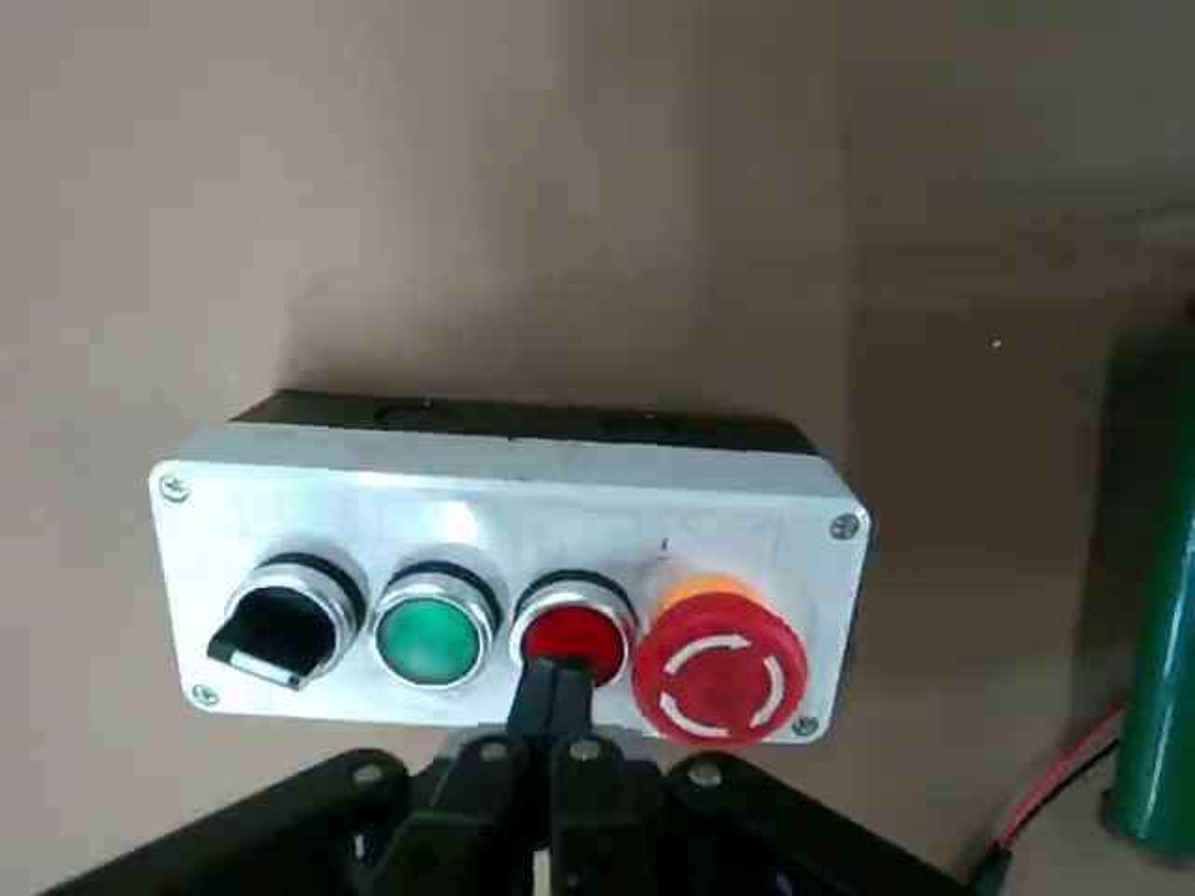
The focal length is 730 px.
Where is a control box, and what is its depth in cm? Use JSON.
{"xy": [370, 555], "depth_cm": 17.1}
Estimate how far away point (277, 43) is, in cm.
19.4
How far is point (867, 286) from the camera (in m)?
0.22
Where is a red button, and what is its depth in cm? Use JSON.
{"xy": [719, 672], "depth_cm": 15.6}
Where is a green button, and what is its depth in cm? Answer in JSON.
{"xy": [430, 643], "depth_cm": 16.7}
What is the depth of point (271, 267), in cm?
21.4
